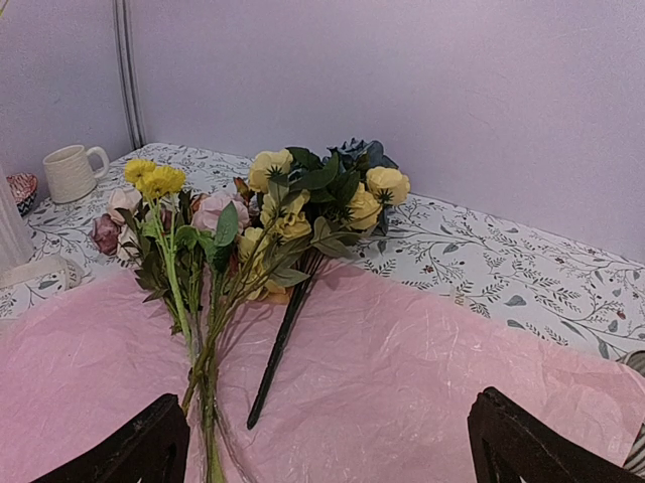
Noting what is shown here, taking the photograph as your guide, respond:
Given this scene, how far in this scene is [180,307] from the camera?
31.7cm

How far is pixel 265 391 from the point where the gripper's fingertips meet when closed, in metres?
0.19

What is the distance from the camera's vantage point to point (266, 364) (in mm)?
290

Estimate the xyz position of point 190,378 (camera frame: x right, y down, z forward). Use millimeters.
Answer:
(-107, 112, 247)

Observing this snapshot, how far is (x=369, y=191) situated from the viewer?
415 millimetres

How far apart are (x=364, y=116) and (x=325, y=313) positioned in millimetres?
340

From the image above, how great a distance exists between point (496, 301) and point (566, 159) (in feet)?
0.84

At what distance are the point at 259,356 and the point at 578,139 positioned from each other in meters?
0.51

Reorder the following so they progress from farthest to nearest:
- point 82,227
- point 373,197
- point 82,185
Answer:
point 82,185
point 82,227
point 373,197

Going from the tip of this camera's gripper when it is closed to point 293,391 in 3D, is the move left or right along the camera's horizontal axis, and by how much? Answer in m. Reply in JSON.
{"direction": "left", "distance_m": 0.027}

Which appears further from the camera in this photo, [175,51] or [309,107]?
[175,51]

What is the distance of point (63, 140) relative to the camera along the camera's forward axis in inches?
23.37

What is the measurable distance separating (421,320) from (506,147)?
1.052 feet

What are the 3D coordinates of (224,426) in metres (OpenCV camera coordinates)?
(-0.079, 0.147, 0.236)

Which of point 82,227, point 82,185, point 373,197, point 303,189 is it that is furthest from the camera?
point 82,185

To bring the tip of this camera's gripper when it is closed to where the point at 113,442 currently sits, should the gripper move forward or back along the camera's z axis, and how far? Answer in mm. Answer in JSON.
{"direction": "back", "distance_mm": 32}

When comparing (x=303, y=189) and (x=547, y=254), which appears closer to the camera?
(x=303, y=189)

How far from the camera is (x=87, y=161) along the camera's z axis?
0.54 m

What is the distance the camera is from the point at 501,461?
0.246 feet

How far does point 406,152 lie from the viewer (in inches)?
20.93

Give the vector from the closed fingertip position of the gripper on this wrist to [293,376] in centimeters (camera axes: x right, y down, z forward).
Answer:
(-2.8, 6.6, 18.6)

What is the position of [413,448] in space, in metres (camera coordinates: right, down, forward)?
(0.070, 0.162, 0.226)

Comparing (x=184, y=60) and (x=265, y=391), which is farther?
(x=184, y=60)

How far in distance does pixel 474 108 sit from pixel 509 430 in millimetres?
478

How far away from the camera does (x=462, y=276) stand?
398 mm

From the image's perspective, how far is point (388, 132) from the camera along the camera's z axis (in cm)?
52.5

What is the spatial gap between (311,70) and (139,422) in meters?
0.56
